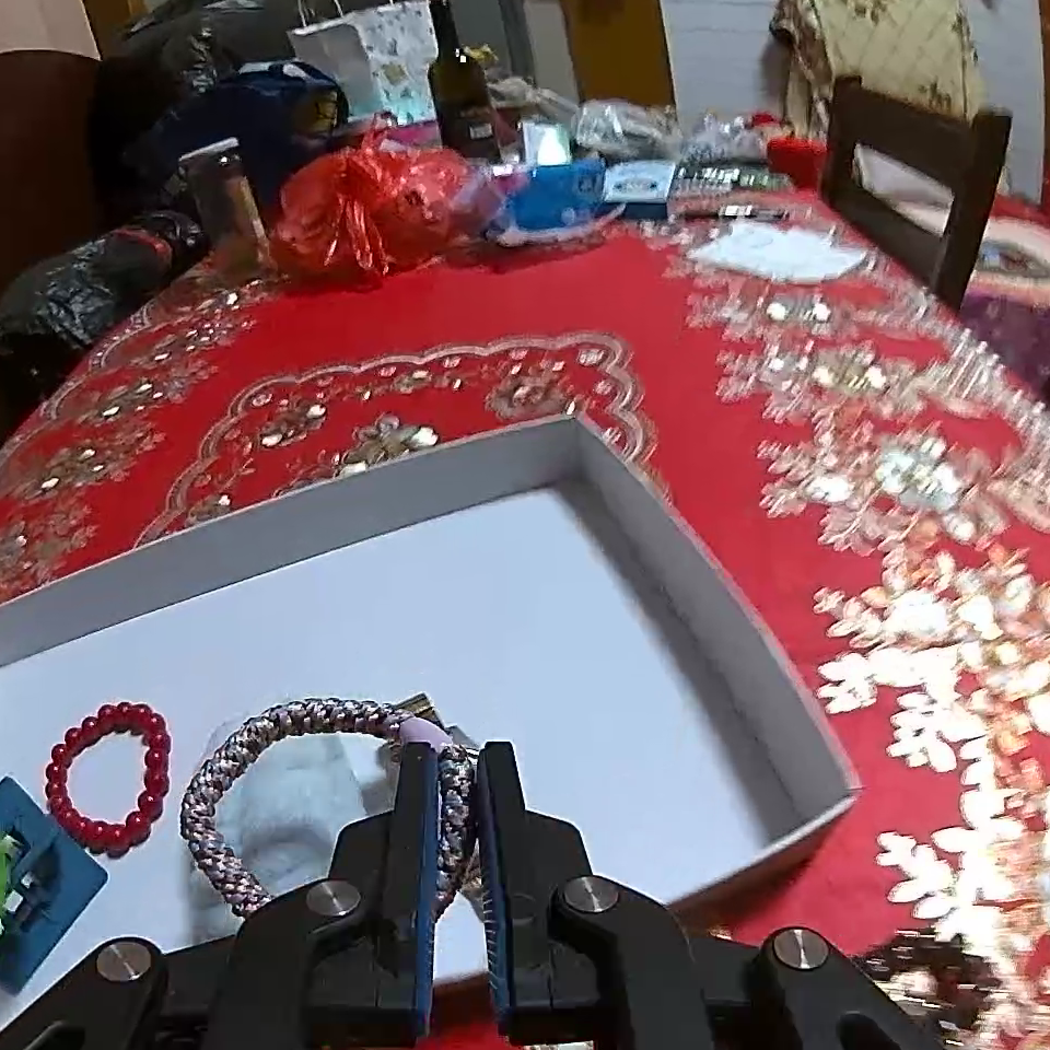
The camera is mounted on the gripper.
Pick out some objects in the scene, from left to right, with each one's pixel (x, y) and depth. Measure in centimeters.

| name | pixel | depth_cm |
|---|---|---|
| red bead bracelet | [138, 719] | 25.3 |
| white tissue | [284, 817] | 21.2 |
| red plastic bag | [369, 211] | 59.0 |
| white tissue | [763, 251] | 50.9 |
| red plastic bag | [802, 160] | 102.1 |

